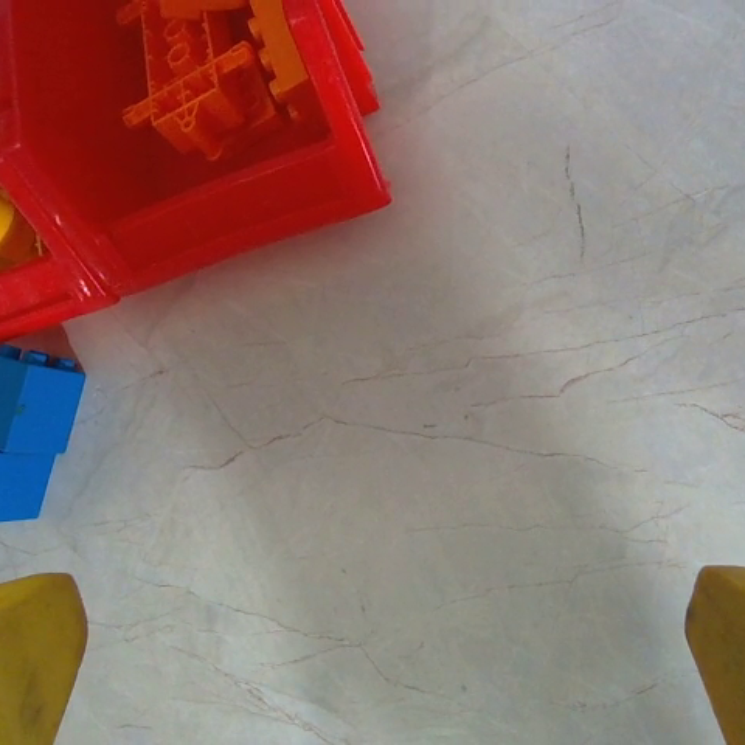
How far in front of the end effector tip, along its axis, is the orange lego @ (211, 104) in cm? A rough figure will do. Number only.
Answer:
19
How far in front of the end effector tip, along its axis, is the blue brick @ (20, 407) in cm? A rough figure will do. Number only.
Answer:
16
Could you tell me the side and height adjustment to line the gripper up with the orange lego @ (211, 104) in cm? A rough figure will do. Number only. Positive means right and down.
Answer:
[-7, -6]
